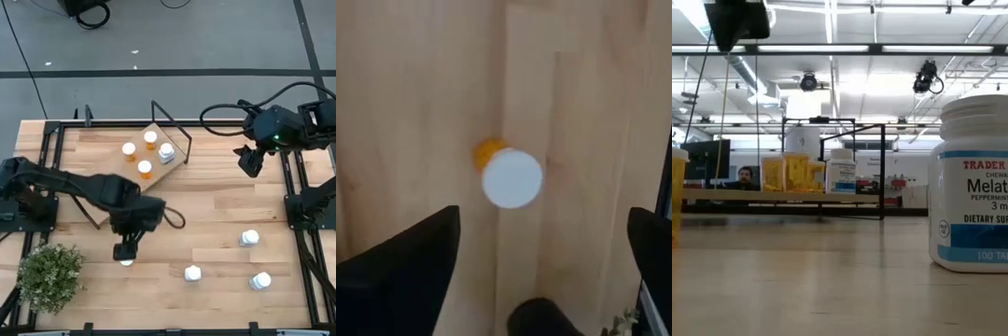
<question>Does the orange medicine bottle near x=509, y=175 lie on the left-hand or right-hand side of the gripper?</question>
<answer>left</answer>
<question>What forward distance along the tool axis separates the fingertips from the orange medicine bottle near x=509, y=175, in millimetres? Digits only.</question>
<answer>110</answer>
